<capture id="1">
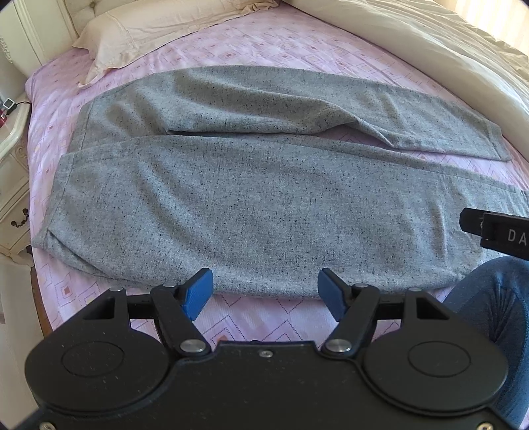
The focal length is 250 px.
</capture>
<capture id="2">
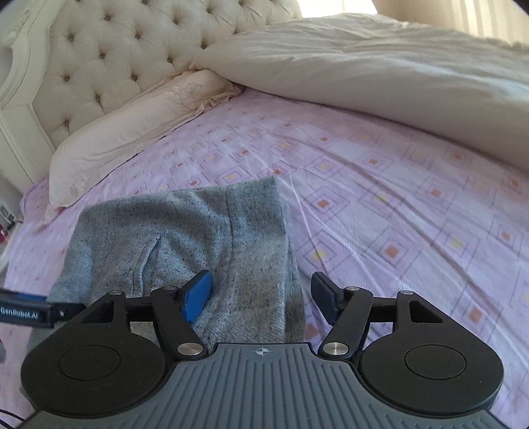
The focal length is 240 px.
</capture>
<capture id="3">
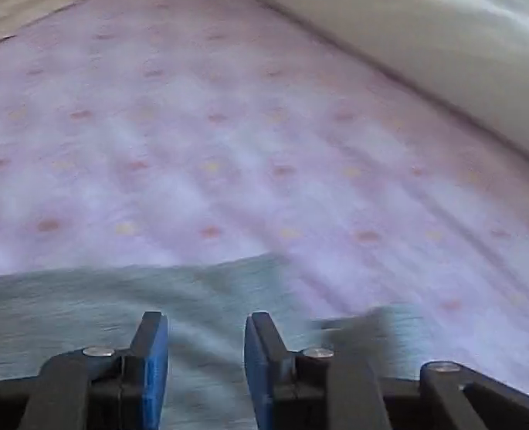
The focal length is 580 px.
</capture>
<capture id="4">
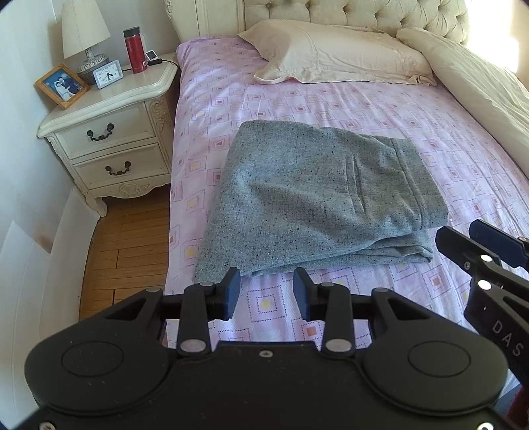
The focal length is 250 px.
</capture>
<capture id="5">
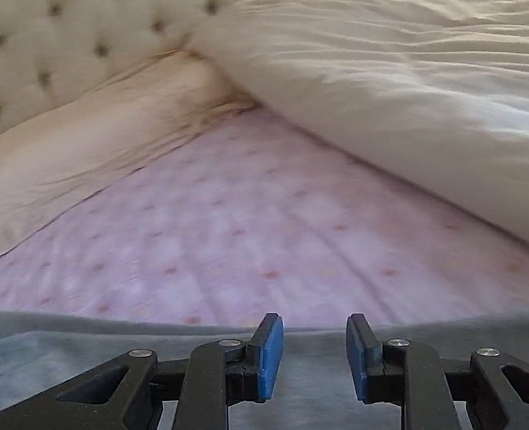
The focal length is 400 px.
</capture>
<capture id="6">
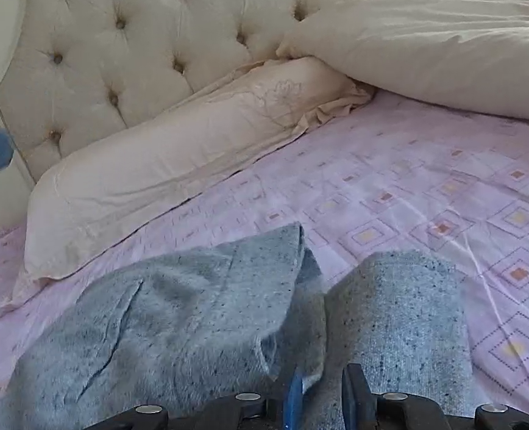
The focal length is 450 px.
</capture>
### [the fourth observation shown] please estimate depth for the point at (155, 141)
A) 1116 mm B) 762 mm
B) 762 mm

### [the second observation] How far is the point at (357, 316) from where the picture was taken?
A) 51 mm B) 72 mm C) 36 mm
B) 72 mm

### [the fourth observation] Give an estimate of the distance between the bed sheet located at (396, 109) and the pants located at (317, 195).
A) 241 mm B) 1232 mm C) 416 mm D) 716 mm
C) 416 mm

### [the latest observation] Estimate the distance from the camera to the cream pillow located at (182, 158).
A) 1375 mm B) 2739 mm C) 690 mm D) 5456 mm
C) 690 mm

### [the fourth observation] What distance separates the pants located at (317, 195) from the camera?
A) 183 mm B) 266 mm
B) 266 mm

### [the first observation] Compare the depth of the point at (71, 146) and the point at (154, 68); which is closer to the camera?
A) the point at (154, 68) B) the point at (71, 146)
B) the point at (71, 146)

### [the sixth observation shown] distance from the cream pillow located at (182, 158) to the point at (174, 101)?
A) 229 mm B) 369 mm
B) 369 mm

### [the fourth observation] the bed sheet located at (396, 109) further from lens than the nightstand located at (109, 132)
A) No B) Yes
A) No

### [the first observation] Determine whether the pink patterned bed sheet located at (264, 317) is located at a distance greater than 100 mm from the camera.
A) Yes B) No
A) Yes

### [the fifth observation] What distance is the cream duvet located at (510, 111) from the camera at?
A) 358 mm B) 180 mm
A) 358 mm

